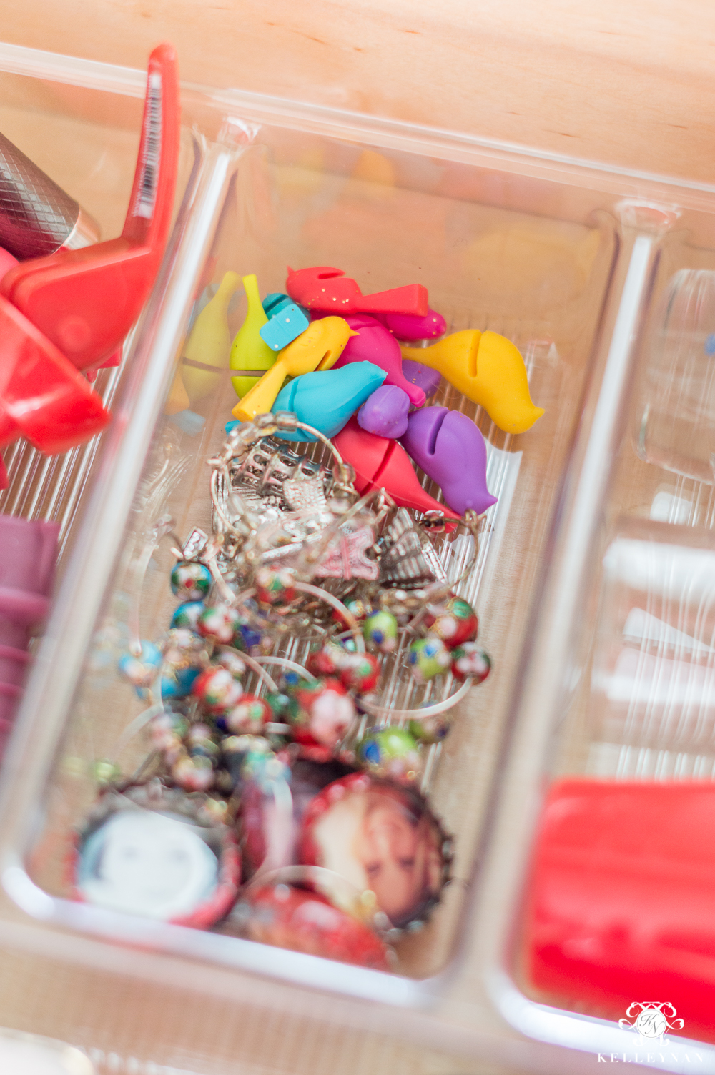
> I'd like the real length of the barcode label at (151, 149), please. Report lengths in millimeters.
25
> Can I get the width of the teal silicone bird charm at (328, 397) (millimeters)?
11
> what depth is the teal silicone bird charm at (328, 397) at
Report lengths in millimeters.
198
